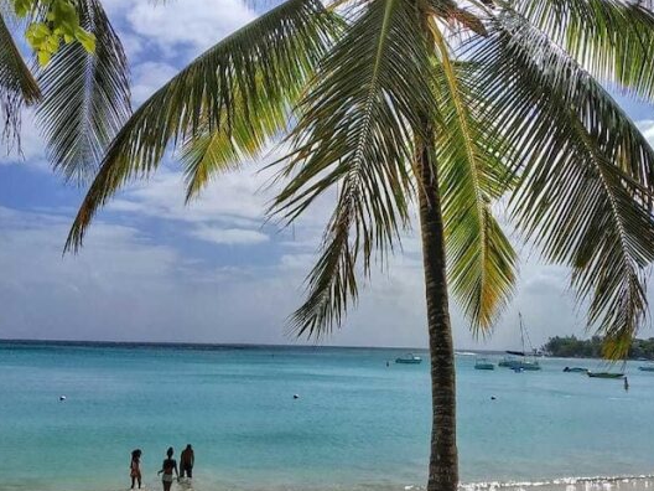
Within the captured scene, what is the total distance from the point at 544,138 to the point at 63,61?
4.86 metres

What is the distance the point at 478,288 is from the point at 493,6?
3.16 meters

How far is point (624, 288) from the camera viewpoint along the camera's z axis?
5063 mm

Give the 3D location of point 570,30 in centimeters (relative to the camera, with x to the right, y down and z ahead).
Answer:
(202, -179, 655)

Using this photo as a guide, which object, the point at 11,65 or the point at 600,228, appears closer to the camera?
the point at 600,228

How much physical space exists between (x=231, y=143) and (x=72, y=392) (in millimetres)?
51271

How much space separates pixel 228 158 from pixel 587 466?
21.8 metres

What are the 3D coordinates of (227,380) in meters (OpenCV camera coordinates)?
(-9.78, 13.18, 77.58)

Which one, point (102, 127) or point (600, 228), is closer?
point (600, 228)

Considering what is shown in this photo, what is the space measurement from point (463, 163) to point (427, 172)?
96 centimetres

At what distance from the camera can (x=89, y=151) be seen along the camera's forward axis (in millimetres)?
7839

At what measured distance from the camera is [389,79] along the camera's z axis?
180 inches

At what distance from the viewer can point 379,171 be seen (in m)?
4.13

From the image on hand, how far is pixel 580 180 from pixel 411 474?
20.3m

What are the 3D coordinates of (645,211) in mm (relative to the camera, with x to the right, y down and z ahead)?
(2093, -224, 5167)

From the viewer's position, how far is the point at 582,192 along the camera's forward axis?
5.29 meters

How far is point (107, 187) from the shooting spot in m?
6.58

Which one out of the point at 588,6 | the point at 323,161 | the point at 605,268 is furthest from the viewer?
the point at 588,6

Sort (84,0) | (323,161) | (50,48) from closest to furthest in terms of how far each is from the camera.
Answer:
(50,48), (323,161), (84,0)

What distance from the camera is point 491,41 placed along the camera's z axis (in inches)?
234

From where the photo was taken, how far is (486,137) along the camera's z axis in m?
6.74

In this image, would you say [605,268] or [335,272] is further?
[605,268]

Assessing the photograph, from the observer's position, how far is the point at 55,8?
2.47 metres
